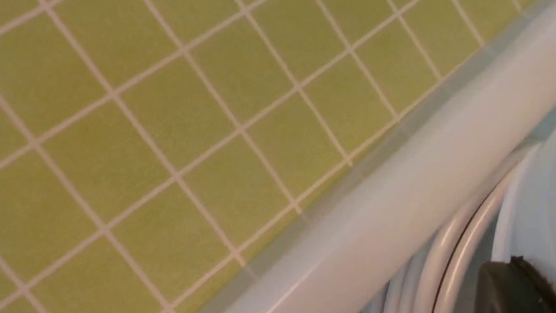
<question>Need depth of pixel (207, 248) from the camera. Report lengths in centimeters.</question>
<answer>In camera coordinates, pixel (207, 248) has a depth of 27.8 cm.</answer>
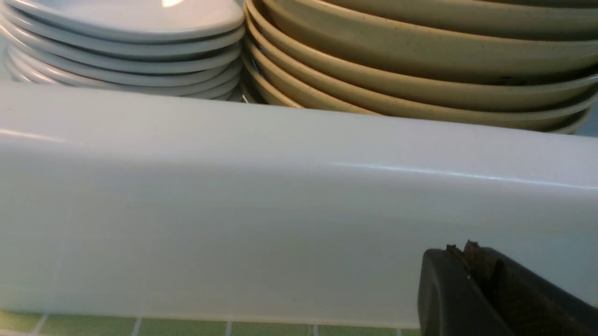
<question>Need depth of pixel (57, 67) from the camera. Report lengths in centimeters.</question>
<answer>In camera coordinates, pixel (57, 67) has a depth of 21.2 cm.</answer>
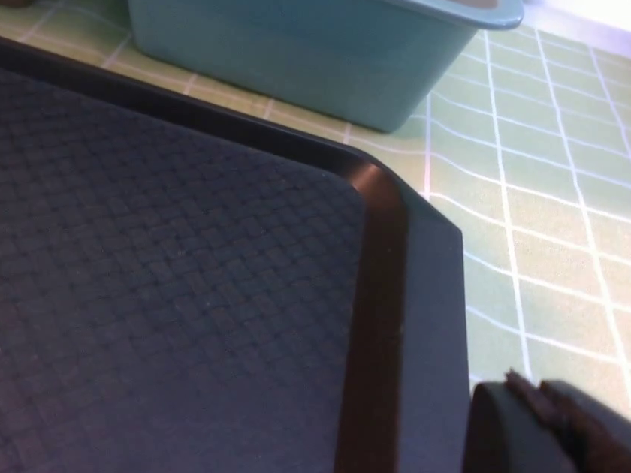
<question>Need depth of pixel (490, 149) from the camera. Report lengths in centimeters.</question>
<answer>In camera coordinates, pixel (490, 149) has a depth of 42.9 cm.</answer>
